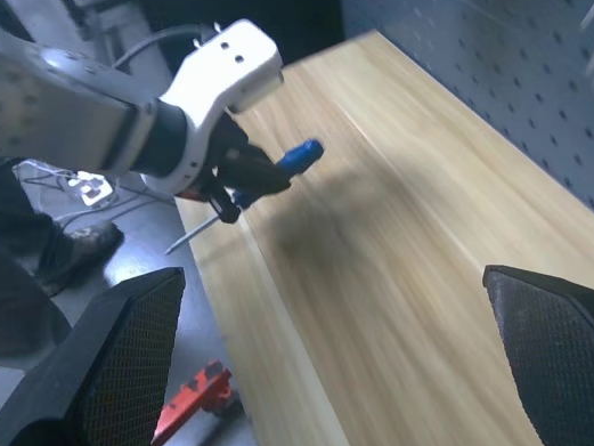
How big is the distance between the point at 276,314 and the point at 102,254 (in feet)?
3.62

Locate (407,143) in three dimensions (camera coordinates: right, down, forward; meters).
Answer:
(0.103, -0.074, 0.423)

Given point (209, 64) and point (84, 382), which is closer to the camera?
point (84, 382)

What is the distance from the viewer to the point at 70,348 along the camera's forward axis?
67mm

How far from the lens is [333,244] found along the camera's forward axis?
0.37 m

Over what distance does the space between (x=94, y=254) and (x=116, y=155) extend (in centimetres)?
111.0

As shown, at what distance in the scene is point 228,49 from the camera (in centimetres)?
29.2

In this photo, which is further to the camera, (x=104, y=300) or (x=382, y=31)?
(x=382, y=31)

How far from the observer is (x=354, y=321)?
320 mm

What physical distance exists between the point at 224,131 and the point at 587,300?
0.27 meters

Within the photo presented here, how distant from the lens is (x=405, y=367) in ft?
0.96

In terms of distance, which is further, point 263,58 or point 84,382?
point 263,58

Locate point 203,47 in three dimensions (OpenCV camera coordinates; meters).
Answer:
(-0.061, -0.115, 0.298)

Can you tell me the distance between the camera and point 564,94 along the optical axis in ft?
1.06

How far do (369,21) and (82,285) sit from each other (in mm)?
1059

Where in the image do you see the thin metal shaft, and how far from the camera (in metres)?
(192,234), 0.410 metres

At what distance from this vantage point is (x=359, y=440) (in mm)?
270

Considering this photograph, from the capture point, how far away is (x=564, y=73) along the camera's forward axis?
0.32 m
